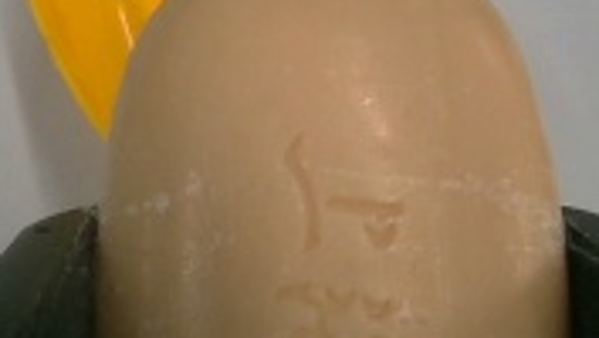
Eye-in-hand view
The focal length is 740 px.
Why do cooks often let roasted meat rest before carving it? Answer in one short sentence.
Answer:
Resting helps the meat keep more of its juices when it is cut.
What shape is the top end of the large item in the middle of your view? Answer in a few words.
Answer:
rounded, like a dome
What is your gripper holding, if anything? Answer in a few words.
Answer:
a beige bar, likely soap
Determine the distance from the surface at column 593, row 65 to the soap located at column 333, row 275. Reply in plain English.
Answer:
The actual distance between the surface at column 593, row 65 and the soap located at column 333, row 275 is close to 6.7 in.
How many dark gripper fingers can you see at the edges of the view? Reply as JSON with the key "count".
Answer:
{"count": 2}
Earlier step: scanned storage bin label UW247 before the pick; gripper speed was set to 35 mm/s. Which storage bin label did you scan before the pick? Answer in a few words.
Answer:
UW247
